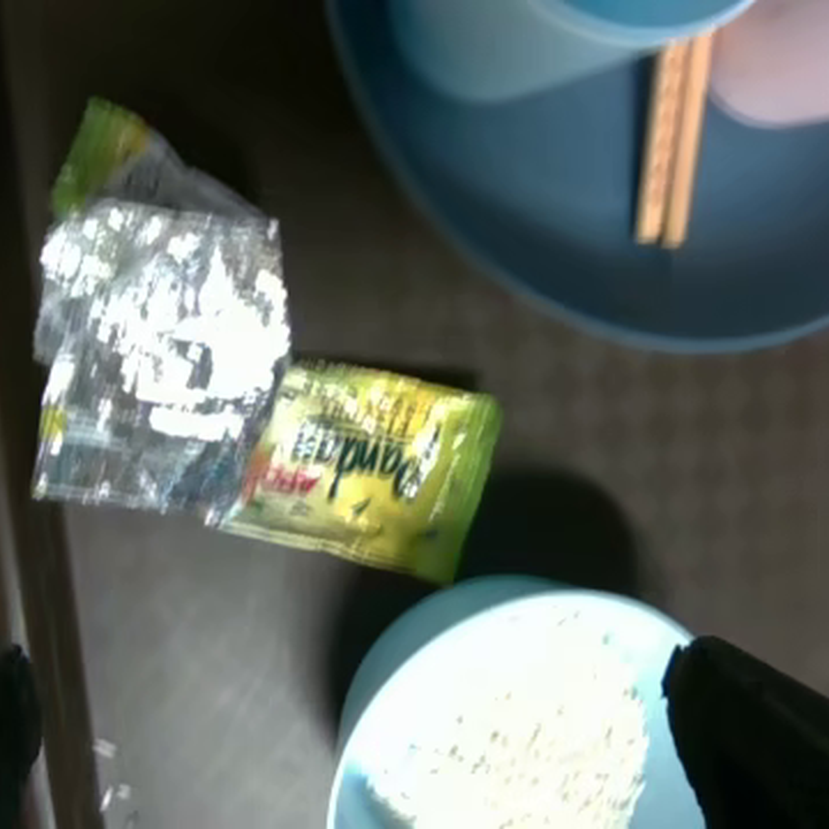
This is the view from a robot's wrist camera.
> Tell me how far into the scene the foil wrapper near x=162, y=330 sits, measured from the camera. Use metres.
0.193 metres, roughly.
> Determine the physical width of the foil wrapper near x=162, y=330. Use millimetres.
Roughly 64 millimetres.
